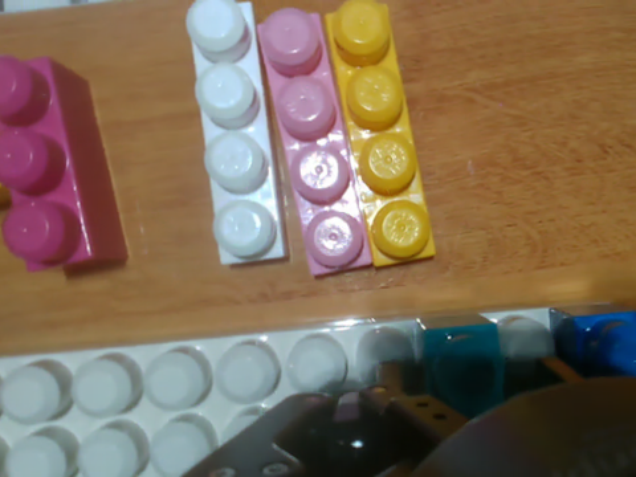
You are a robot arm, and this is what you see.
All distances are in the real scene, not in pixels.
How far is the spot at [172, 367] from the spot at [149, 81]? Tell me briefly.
~14.8 cm

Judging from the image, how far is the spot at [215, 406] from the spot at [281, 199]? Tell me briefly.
Around 10.5 cm.

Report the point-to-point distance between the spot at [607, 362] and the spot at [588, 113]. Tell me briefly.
It's about 14.1 cm.

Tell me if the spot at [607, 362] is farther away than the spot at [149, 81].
No

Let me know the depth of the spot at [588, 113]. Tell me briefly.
About 30.4 cm from the camera.

